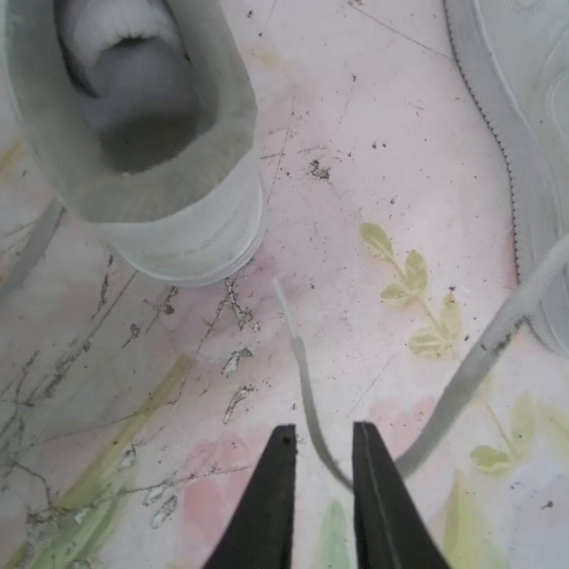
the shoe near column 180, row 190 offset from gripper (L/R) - left by 1.4 in
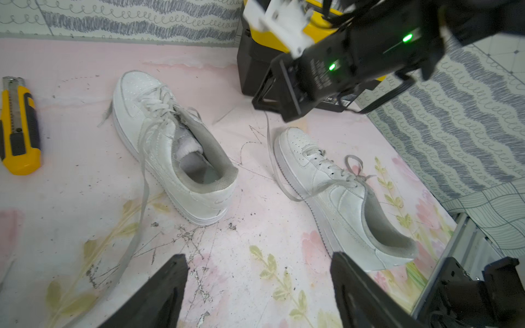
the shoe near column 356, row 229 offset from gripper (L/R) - right by 5.7 in
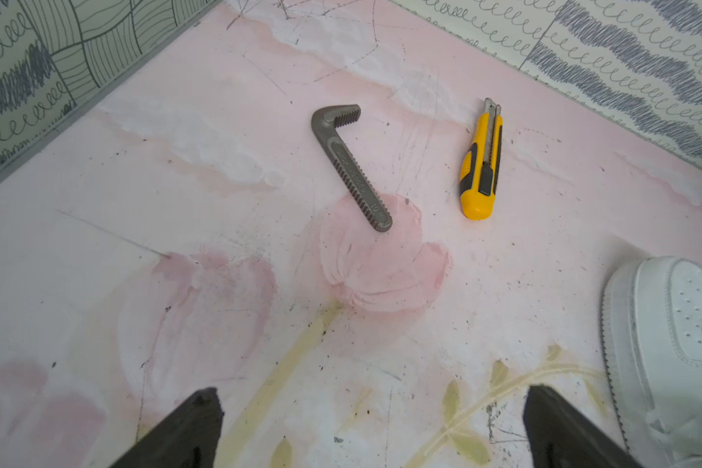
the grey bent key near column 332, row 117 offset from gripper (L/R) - left by 1.4 in
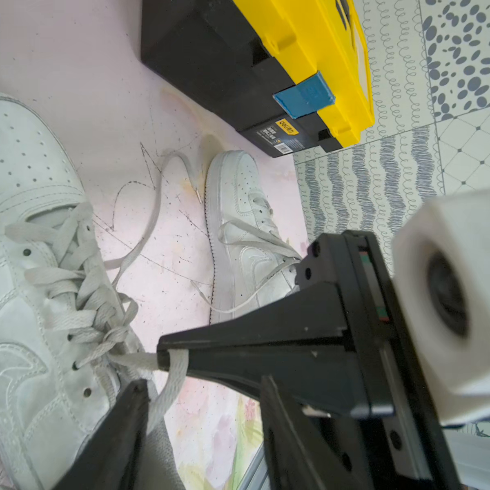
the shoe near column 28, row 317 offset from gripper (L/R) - left by 3.8 in
